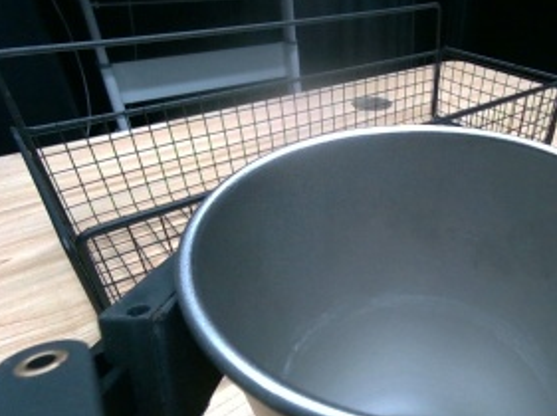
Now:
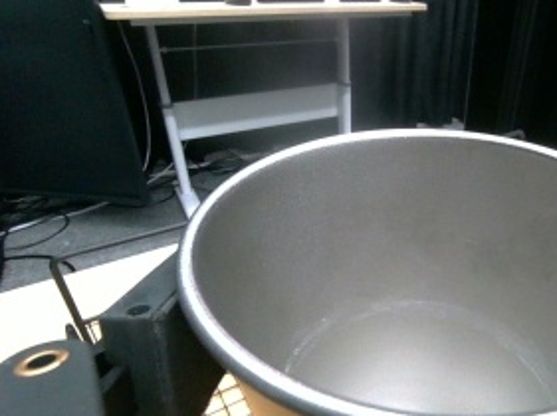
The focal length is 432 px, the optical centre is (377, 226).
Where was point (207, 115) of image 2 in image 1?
[149, 75]
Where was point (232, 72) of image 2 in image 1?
[173, 31]
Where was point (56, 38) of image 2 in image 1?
out of view
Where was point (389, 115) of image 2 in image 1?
[340, 77]
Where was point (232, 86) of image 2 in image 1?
[175, 46]
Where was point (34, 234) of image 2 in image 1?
out of view
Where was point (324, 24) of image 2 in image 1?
out of view
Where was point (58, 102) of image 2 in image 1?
out of view
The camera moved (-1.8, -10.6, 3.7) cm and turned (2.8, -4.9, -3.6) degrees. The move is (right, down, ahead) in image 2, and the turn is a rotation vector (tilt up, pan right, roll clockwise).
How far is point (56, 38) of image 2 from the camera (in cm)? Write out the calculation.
Match in image 1: out of view, so can't triangulate
Depth by eye ≈ 123.6 cm
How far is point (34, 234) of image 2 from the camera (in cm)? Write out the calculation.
Match in image 1: out of view, so can't triangulate
Depth by eye ≈ 151.5 cm
